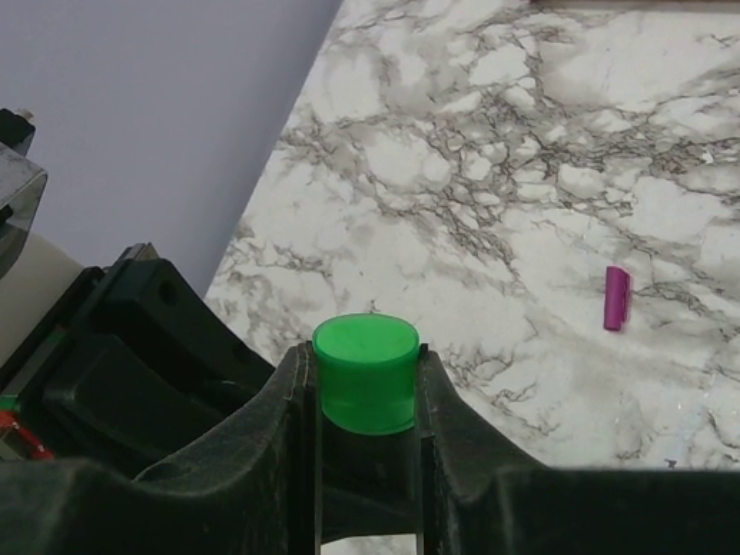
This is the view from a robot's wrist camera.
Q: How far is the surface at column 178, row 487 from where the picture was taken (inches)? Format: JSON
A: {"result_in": 2.6}
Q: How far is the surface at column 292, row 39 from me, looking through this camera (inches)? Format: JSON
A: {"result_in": 28.3}
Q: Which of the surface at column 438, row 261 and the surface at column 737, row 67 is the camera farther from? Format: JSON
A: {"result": "surface at column 438, row 261"}
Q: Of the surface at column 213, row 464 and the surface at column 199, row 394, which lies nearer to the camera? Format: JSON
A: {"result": "surface at column 213, row 464"}
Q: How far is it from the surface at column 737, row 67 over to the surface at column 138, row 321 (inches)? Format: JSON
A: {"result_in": 15.5}
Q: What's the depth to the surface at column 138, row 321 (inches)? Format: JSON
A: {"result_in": 6.5}
